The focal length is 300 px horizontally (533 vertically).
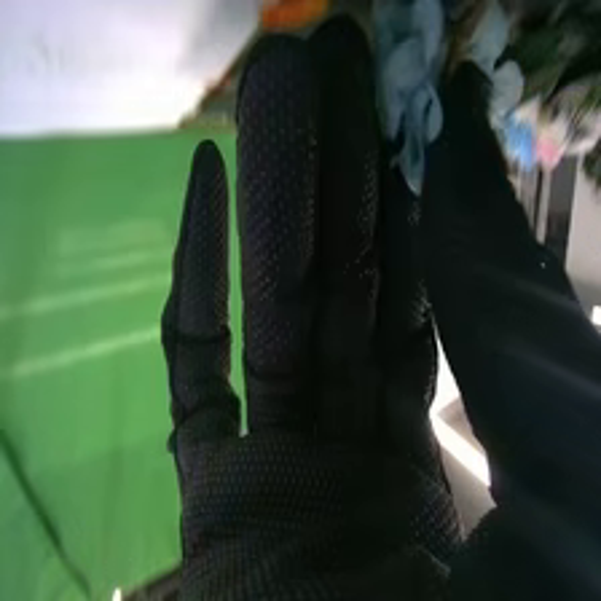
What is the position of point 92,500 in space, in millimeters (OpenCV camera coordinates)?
(-801, 433, 1142)

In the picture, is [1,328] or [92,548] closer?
[1,328]

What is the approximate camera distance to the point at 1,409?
97.5 cm

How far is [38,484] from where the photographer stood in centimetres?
105.2

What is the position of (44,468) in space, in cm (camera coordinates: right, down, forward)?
(-90.7, 33.5, 105.2)

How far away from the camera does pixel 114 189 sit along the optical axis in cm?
104.0

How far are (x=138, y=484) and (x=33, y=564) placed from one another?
34.9 cm

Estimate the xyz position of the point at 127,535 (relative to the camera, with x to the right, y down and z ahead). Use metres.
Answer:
(-0.714, 0.542, 1.221)

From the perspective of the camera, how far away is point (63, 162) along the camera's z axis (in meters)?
0.965

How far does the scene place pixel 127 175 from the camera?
1.054 meters

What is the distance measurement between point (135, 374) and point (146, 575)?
20.54 inches

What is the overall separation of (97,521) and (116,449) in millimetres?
179

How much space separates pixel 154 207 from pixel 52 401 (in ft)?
1.661

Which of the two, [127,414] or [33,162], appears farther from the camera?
[127,414]

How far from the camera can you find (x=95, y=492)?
114.2 centimetres

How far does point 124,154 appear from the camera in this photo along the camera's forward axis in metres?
1.042

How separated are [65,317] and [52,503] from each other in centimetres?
39.2

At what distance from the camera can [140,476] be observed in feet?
3.981

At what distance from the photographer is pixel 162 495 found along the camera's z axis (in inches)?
49.87

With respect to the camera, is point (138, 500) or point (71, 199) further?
point (138, 500)

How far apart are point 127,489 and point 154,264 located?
1.721 feet
